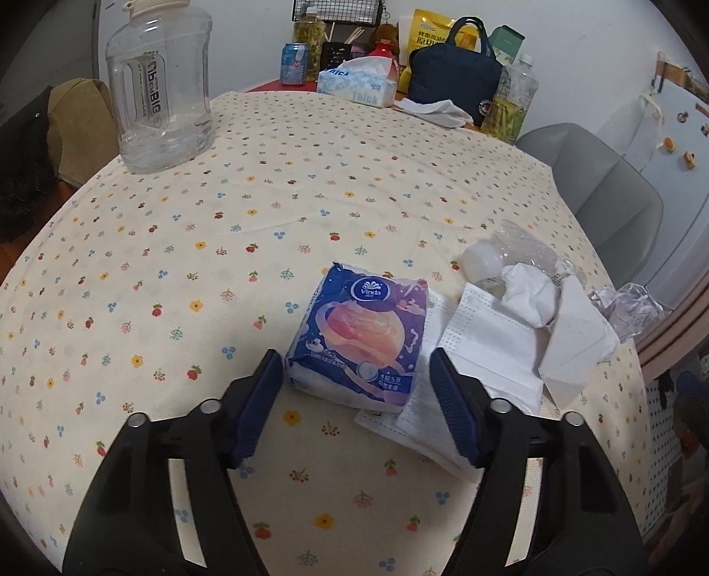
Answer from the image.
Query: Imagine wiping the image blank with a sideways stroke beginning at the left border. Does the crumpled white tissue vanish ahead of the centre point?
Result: no
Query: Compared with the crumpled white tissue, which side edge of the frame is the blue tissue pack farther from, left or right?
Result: right
